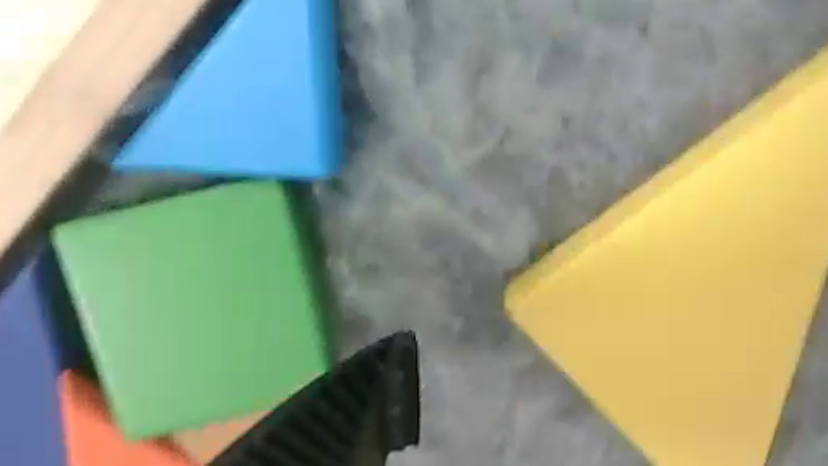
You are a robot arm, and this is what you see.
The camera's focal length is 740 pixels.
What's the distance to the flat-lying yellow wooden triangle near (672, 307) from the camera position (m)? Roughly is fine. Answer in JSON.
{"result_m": 0.12}
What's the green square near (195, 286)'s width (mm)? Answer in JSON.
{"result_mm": 37}
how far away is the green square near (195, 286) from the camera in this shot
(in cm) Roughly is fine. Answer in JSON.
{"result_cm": 11}
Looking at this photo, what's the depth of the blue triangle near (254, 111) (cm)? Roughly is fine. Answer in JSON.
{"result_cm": 10}
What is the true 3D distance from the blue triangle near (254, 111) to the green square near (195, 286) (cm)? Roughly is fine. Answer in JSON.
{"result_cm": 3}
